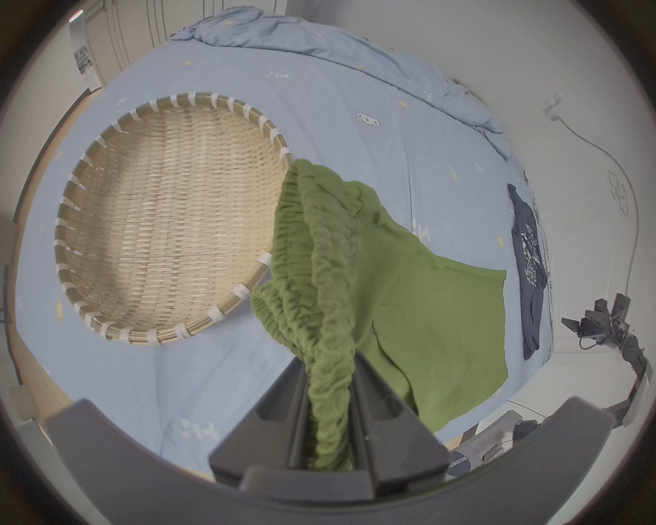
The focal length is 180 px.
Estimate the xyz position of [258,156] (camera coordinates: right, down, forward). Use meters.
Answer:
(-0.088, -0.135, 0.195)

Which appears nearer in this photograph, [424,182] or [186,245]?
[186,245]

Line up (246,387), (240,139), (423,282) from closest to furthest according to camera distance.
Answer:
1. (246,387)
2. (240,139)
3. (423,282)

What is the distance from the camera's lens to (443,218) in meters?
0.291

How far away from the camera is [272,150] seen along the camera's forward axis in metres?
0.183

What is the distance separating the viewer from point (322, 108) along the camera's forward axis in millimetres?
268

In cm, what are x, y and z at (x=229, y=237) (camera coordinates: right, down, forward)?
(-11.2, -2.9, 18.5)

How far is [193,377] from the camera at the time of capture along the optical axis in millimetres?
146

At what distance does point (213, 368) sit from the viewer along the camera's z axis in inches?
6.10

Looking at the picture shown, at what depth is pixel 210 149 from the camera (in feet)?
0.612

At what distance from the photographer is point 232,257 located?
0.594 feet

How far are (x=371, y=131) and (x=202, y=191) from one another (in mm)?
311

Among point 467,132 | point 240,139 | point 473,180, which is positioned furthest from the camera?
point 467,132

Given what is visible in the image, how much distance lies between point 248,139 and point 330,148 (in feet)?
0.410

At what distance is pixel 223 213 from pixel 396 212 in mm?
242

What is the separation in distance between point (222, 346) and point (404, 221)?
297mm

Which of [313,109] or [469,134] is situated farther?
[469,134]

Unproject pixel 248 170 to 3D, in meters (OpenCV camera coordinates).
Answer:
(-0.101, -0.118, 0.199)

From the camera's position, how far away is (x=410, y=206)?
27.0cm

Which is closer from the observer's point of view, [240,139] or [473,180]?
[240,139]

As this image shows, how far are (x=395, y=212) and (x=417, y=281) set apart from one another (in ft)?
0.357

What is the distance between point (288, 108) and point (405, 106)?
0.335 metres

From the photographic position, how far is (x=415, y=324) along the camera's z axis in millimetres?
223
